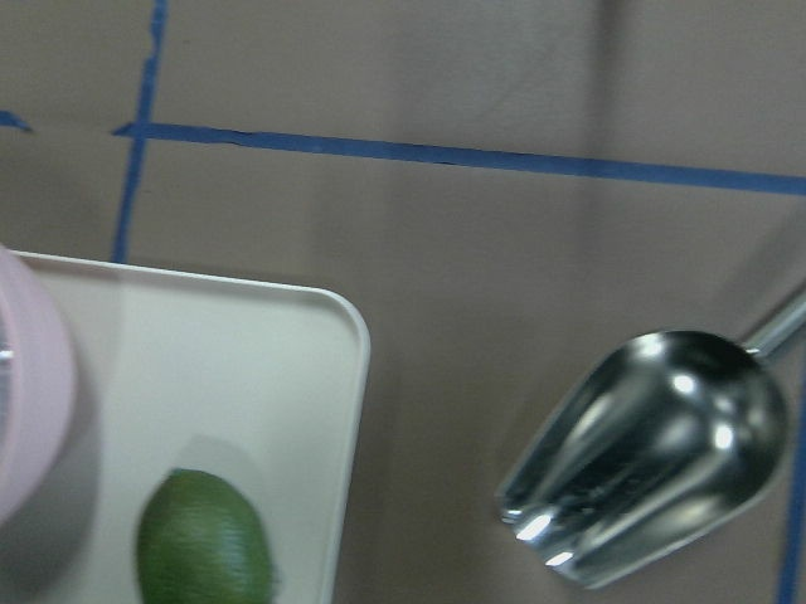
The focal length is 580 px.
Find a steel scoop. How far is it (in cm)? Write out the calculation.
Location: (709, 405)
Edges: (509, 524), (772, 379)
Size in pixels = √((772 − 509)² + (524 − 379)²) = 300 px
Actual size ≈ 15.1 cm
Depth = focal length × actual size / size in pixels = 580 × 15.1 / 300 = 29.2 cm
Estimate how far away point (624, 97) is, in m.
0.31
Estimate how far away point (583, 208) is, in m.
0.31
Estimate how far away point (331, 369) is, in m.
0.32
